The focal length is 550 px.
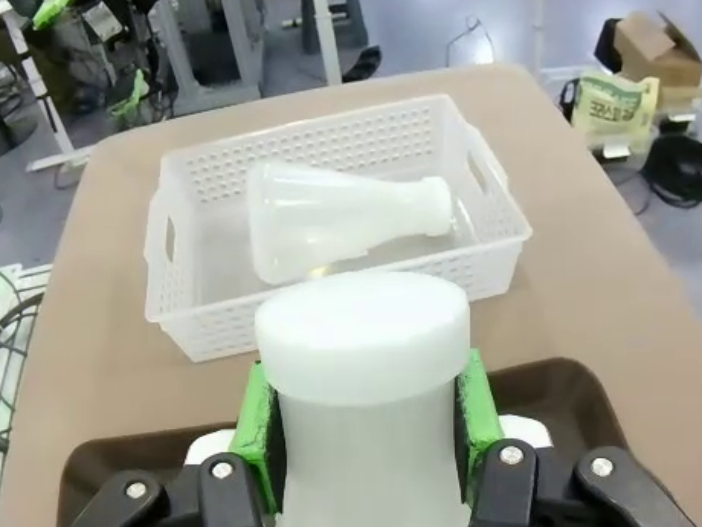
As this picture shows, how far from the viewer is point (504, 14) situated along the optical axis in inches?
114.41

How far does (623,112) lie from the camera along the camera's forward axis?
1659 millimetres

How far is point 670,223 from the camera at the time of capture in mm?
1654

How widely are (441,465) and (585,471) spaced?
4.3cm

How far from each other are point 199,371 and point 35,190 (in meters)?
2.260

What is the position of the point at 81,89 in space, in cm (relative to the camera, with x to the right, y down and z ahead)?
(-146.3, -94.2, 266.3)

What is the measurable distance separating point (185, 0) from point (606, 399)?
273.0 centimetres

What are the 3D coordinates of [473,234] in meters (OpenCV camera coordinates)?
(0.112, -0.026, 0.496)

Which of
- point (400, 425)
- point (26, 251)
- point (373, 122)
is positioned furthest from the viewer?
point (26, 251)

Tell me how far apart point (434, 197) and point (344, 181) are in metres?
0.077

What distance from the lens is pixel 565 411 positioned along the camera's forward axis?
14.30 inches

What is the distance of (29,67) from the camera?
1987 mm

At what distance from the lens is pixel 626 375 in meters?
0.383

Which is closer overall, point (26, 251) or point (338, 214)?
point (338, 214)

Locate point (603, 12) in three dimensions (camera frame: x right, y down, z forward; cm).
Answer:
(149.6, -149.1, 282.7)

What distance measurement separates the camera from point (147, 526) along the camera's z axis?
0.094 metres

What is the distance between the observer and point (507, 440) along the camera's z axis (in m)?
0.108

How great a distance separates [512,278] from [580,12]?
9.979 feet

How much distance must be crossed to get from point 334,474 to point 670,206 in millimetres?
1947

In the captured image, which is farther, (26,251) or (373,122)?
(26,251)

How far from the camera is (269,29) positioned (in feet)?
9.898

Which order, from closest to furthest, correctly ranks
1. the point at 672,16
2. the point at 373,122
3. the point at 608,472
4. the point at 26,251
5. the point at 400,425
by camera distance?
the point at 608,472 < the point at 400,425 < the point at 373,122 < the point at 26,251 < the point at 672,16

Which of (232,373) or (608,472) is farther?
(232,373)
